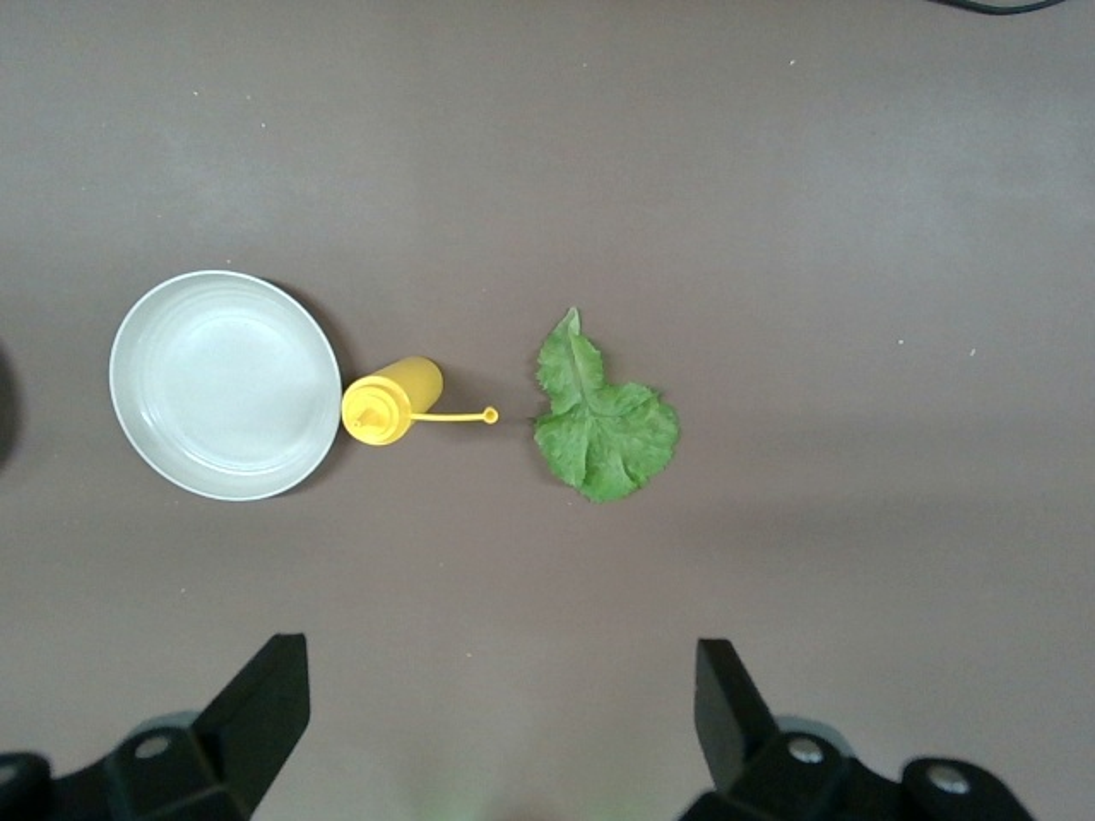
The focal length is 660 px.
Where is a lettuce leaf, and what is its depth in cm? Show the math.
Position in the image: (606, 437)
Edge pixels: (539, 364), (649, 478)
Span in the image = √((649 − 539)² + (478 − 364)²) = 158 px
Real span ≈ 14.2 cm
Distance = focal length × real span ÷ span in the image = 660 × 14.2 ÷ 158 = 59.3 cm
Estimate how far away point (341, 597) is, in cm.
62.5
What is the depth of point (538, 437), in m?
0.576
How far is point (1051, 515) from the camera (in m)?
0.604
